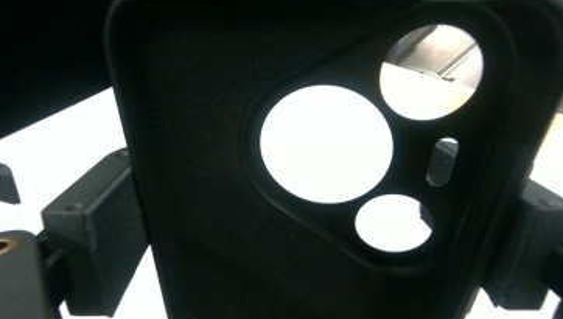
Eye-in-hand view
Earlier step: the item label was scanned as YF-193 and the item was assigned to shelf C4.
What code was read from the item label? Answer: The item label was scanned as YF-193.
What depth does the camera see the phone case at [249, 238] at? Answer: Looking through the camera, the phone case at [249, 238] is about 2.9 inches away.
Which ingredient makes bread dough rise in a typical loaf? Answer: Yeast
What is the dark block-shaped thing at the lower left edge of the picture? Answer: A gripper jaw
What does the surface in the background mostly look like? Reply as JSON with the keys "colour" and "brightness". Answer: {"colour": "white", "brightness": "very bright"}
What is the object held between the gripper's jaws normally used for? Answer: Protecting a phone
